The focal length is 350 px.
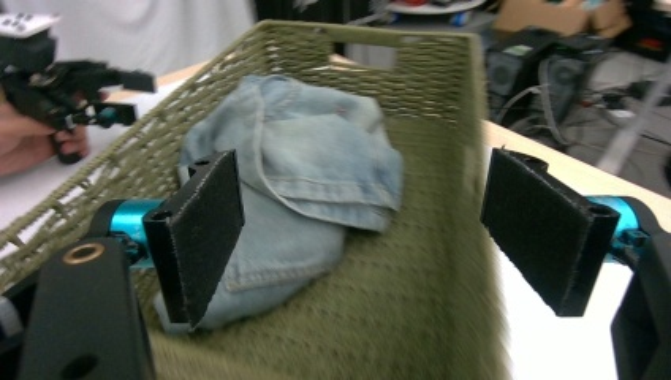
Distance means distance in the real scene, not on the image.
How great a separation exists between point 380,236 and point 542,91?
1512 millimetres

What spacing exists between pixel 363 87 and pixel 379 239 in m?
0.209

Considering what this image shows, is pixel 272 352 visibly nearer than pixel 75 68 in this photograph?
Yes

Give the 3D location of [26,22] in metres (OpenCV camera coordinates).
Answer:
(-0.306, -0.165, 0.340)

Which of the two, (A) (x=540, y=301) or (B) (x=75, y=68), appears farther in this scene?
(B) (x=75, y=68)

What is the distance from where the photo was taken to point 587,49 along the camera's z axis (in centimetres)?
139.9

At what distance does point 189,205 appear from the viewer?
7.6 centimetres

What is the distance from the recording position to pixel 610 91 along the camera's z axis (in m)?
1.721

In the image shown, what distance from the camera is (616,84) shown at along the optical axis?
179.8cm

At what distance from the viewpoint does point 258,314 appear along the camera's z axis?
0.846ft

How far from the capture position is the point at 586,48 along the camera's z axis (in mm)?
1406

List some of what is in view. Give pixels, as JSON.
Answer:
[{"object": "denim", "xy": [317, 186]}]

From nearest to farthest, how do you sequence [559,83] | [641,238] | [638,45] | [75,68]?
[641,238], [75,68], [559,83], [638,45]

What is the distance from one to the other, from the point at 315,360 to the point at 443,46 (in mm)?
328

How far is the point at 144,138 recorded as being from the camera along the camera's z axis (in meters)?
0.269

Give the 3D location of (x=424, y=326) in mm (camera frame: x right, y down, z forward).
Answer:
(65, 99, 247)

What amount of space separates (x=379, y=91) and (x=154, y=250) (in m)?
0.385

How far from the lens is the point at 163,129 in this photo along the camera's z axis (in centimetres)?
28.5
